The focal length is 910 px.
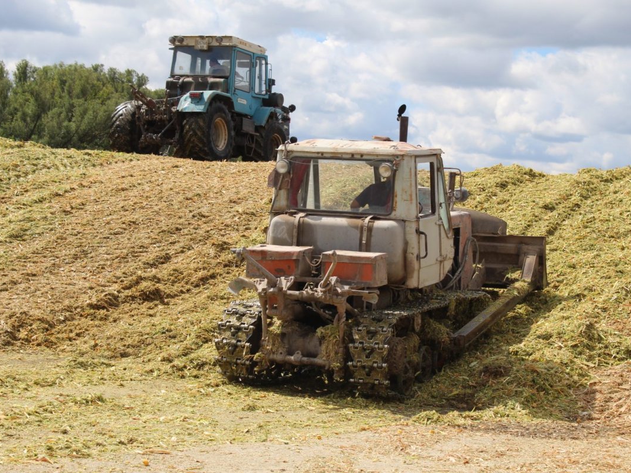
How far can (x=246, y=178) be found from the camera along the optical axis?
18.2m

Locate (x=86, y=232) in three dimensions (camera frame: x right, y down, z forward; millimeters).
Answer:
(-3706, -72, 14809)

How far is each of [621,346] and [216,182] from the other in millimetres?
9549

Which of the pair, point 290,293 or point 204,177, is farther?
point 204,177

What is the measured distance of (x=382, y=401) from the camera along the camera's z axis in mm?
8915

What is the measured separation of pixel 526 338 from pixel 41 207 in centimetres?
908

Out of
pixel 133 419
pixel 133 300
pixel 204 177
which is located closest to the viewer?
pixel 133 419

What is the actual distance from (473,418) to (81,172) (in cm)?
1223

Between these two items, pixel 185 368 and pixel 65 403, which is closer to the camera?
pixel 65 403

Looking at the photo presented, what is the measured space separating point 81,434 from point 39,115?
31.5 metres

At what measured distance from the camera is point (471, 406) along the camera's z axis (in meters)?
8.95

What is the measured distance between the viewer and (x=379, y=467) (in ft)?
20.7

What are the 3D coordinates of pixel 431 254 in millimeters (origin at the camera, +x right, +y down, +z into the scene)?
(1251, 195, 9876)

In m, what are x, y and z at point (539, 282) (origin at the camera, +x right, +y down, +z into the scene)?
(3.22, 0.67, 13.14)

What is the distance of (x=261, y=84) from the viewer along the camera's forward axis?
942 inches

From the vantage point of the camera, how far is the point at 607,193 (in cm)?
1719

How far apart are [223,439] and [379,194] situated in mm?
3402

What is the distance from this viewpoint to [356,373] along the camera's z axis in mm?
8696

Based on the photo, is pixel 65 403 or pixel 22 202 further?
pixel 22 202

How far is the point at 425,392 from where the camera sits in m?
9.28

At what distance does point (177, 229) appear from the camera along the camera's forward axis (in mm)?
15131

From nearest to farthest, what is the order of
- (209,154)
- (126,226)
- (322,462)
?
1. (322,462)
2. (126,226)
3. (209,154)

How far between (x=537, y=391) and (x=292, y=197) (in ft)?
10.6
